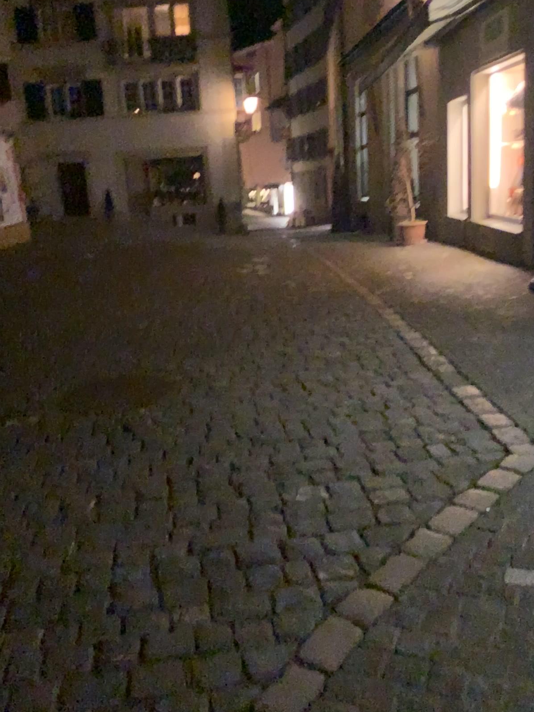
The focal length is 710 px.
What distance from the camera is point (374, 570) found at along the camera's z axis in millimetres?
2478

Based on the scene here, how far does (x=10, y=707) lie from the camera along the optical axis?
1995mm

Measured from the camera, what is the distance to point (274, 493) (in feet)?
10.1

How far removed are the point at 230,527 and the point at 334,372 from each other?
200 cm

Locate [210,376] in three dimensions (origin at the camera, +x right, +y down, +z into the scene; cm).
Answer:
(-38, 14, 474)

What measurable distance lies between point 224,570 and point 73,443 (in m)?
1.52

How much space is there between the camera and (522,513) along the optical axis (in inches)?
109

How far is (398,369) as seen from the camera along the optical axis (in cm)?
463

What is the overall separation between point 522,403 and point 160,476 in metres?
1.98

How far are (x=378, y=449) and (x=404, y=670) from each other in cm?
153

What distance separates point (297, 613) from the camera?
229cm

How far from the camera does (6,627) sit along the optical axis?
2.33 metres

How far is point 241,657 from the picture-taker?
212 cm

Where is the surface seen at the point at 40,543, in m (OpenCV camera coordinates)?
(-0.89, 0.74, 2.82)

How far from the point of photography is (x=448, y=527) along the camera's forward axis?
2.72 m

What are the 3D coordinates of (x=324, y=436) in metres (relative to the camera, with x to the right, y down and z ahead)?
(0.30, 0.41, 3.66)

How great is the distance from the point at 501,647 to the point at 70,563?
5.02 feet
